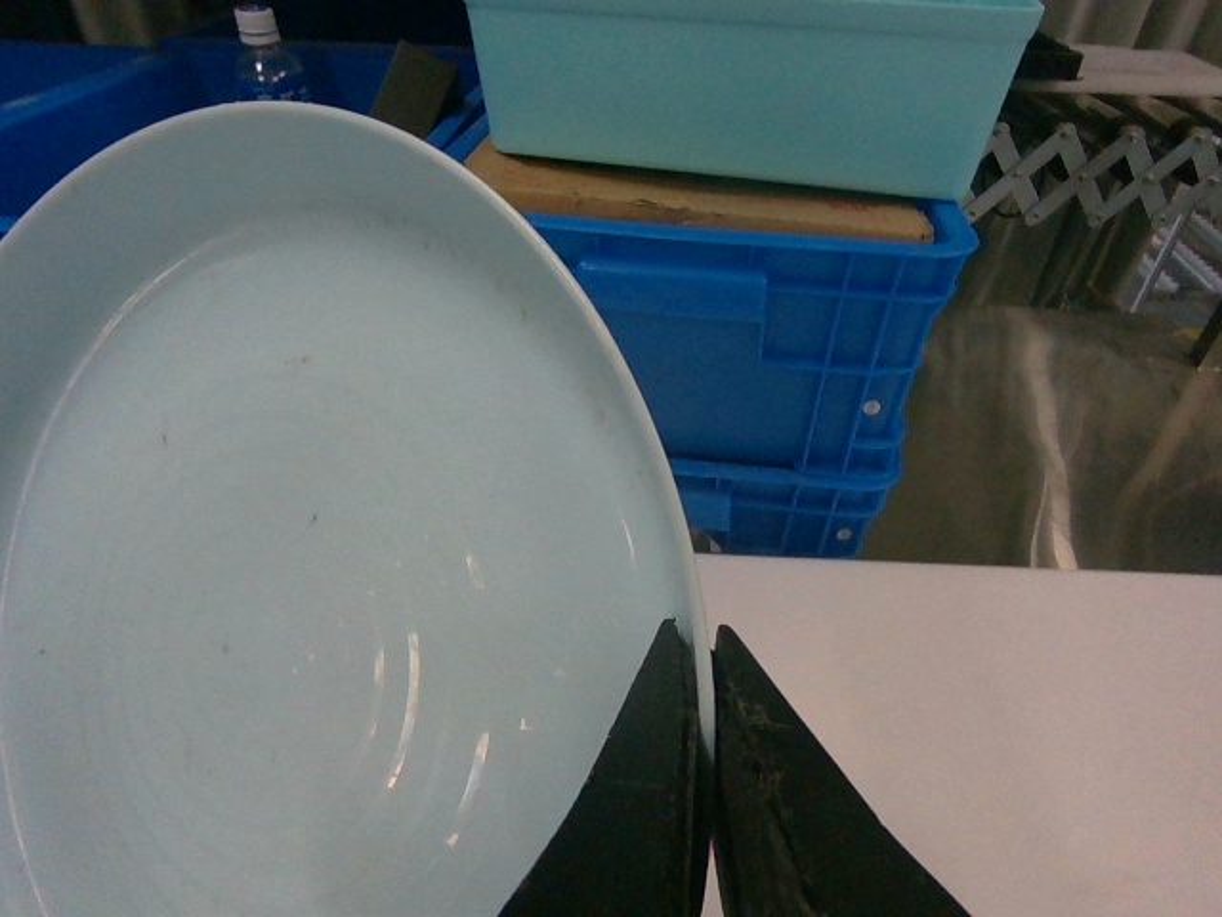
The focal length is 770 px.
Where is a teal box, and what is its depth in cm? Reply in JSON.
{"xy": [745, 86], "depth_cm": 43.1}
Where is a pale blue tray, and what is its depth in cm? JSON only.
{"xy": [325, 556], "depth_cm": 12.9}
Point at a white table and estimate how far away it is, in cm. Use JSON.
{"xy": [995, 707], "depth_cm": 43.6}
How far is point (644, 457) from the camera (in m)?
0.092
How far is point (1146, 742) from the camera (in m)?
0.422
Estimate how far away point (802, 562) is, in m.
0.508
